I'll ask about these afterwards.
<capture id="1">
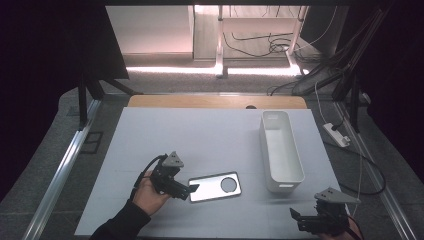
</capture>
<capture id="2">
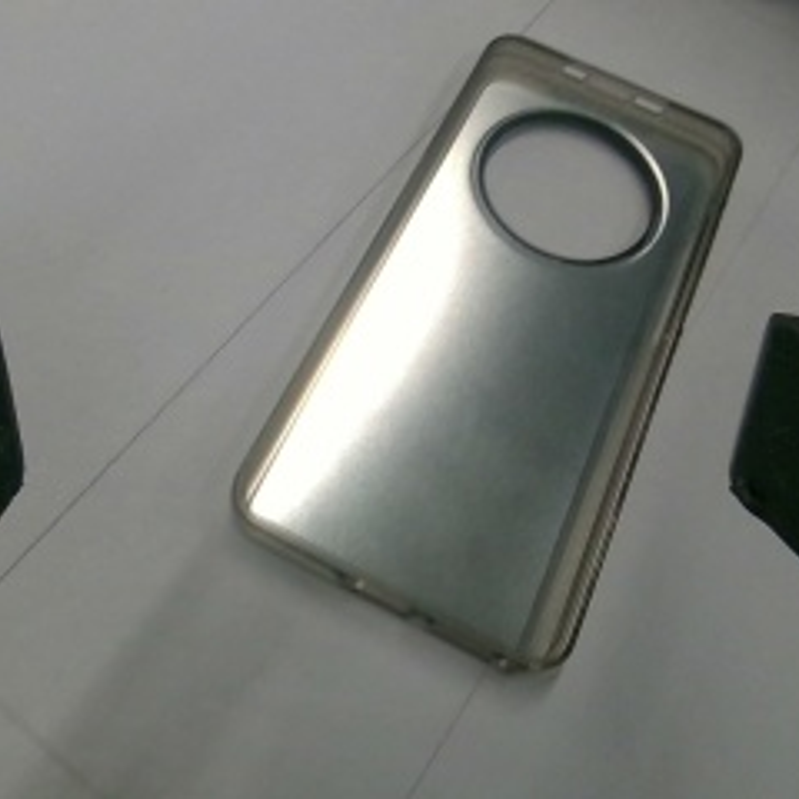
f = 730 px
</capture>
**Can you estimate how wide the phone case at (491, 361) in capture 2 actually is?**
about 8.3 cm

